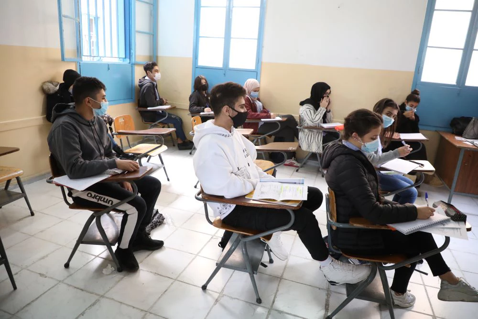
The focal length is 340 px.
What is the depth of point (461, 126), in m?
4.188
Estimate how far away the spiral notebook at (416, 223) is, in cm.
156.9
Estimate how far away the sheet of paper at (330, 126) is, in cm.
412.1
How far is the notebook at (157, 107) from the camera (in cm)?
489.1
